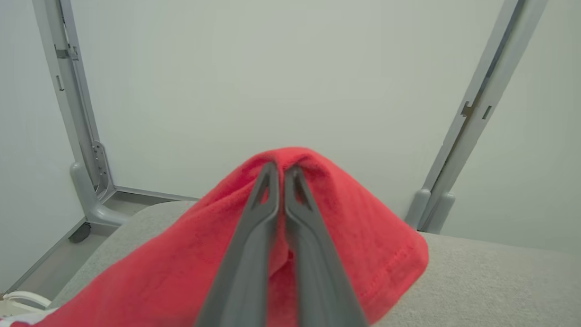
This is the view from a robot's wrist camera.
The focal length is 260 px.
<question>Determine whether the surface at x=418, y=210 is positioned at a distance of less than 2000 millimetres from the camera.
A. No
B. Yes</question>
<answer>B</answer>
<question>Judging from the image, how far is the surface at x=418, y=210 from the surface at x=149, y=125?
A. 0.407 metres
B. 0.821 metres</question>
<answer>B</answer>
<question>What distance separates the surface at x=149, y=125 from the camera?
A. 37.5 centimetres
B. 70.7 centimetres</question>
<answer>B</answer>
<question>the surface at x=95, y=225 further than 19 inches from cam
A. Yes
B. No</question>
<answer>A</answer>
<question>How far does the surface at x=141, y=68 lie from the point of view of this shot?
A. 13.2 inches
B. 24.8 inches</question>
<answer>B</answer>
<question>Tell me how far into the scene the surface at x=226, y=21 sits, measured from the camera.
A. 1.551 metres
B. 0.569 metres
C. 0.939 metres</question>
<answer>B</answer>
